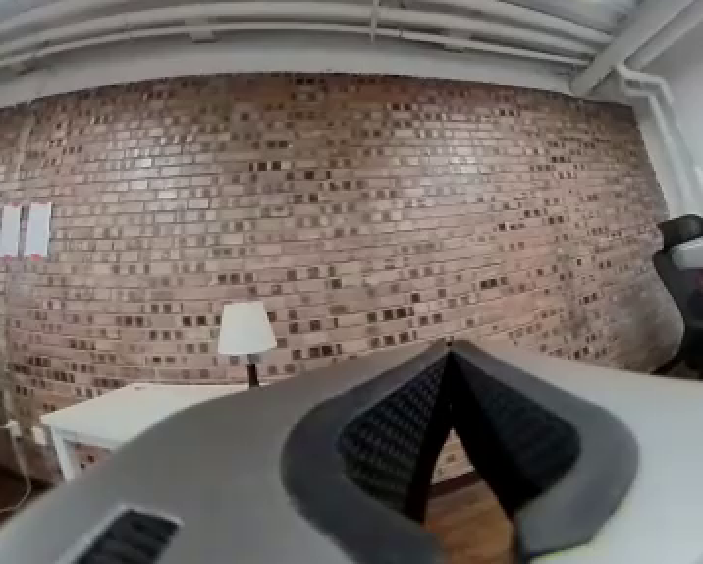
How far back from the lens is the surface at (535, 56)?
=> 1.28 meters
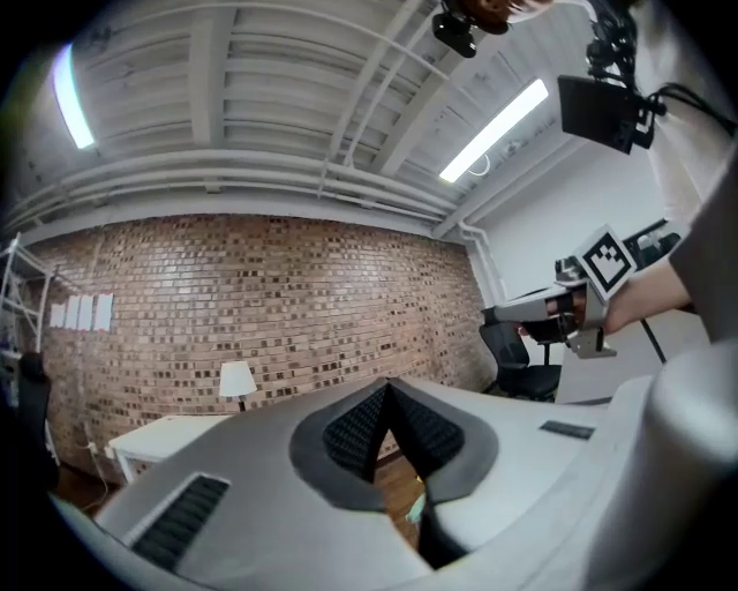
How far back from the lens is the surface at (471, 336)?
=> 2.10 meters
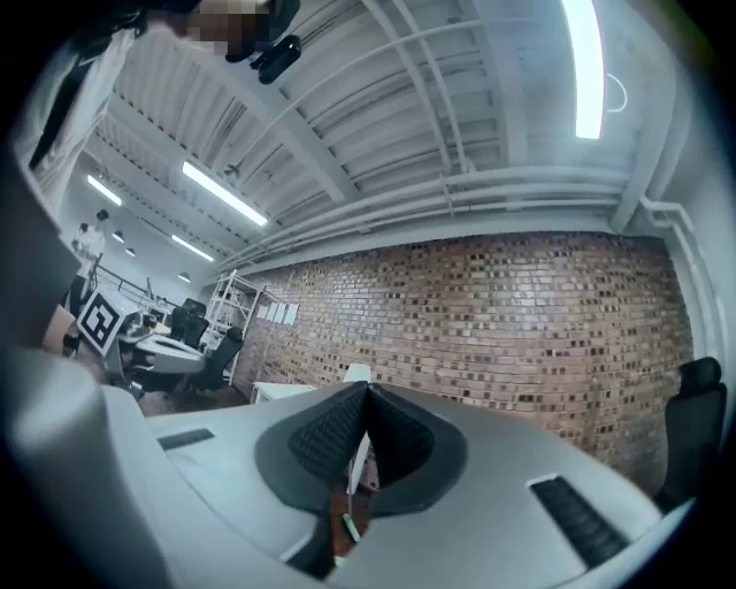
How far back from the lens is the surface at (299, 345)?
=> 1.88 meters
